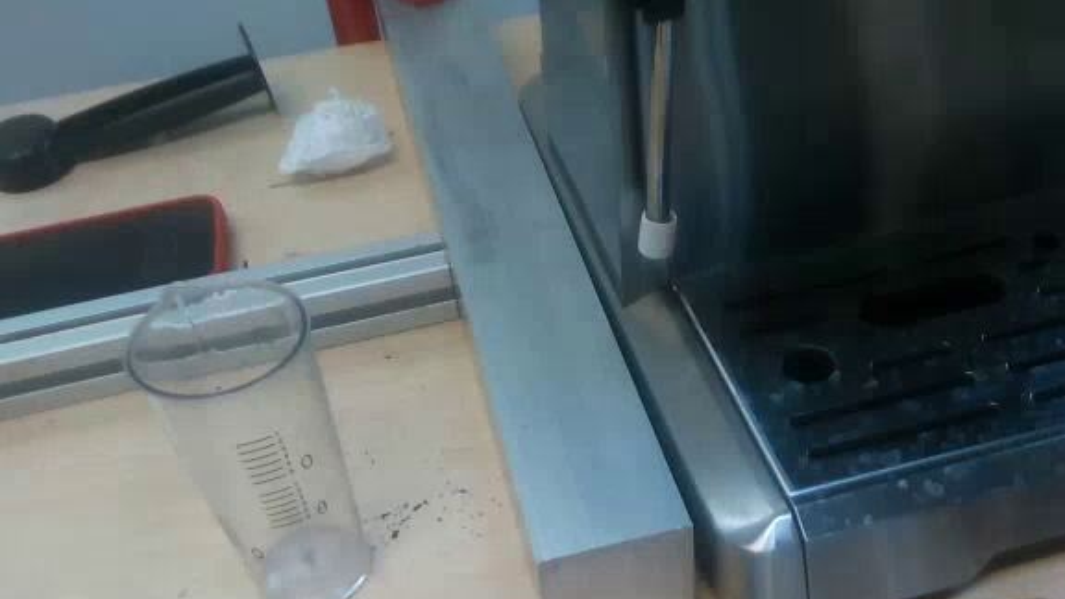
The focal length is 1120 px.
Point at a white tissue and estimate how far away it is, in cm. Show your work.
Position in the image: (339, 137)
Edges: (283, 155), (380, 113)
Size in pixels = √((380 - 283)² + (155 - 113)²) = 106 px
Actual size ≈ 5.4 cm
Depth = focal length × actual size / size in pixels = 1120 × 5.4 / 106 = 57.1 cm
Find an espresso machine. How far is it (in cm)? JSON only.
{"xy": [873, 198], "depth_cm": 42.2}
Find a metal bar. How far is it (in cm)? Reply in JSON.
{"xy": [605, 522], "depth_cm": 35.1}
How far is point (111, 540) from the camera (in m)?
0.427
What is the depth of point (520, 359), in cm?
40.4
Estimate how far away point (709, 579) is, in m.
0.375
